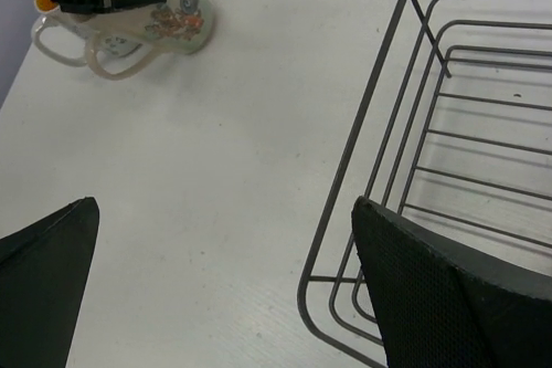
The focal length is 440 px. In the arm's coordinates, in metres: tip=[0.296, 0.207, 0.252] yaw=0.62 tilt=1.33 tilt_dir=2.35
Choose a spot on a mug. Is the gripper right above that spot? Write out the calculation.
Mug: at (174, 27)
Where the gripper would land: (387, 270)
Gap right in the picture ~ -0.167 m
Gap up in the picture ~ 0.250 m
Picture right, in the arm's axes = (cos(yaw), sin(yaw)) = (cos(0.62), sin(0.62)) = (0.814, 0.581)
Picture up, in the arm's axes = (-sin(yaw), cos(yaw)) = (-0.581, 0.814)
Move = gap right * picture right + gap up * picture up = -0.167 * (0.814, 0.581) + 0.250 * (-0.581, 0.814) = (-0.281, 0.106) m
Goal = tip + move = (0.296, 0.207) + (-0.281, 0.106) = (0.015, 0.313) m
Distance to move = sqrt((-0.281)**2 + 0.106**2) = 0.300 m
Lined up (within 0.02 m)? 0.300 >= 0.02, so no
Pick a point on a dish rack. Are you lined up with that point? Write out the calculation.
Dish rack: at (458, 143)
Where the gripper would land: (387, 270)
Gap right in the picture ~ 0.066 m
Gap up in the picture ~ 0.091 m
Picture right, in the arm's axes = (cos(yaw), sin(yaw)) = (cos(0.62), sin(0.62)) = (0.814, 0.581)
Picture up, in the arm's axes = (-sin(yaw), cos(yaw)) = (-0.581, 0.814)
Move = gap right * picture right + gap up * picture up = 0.066 * (0.814, 0.581) + 0.091 * (-0.581, 0.814) = (0.001, 0.112) m
Goal = tip + move = (0.296, 0.207) + (0.001, 0.112) = (0.297, 0.319) m
Distance to move = sqrt(0.001**2 + 0.112**2) = 0.112 m
Lined up (within 0.02 m)? 0.112 >= 0.02, so no
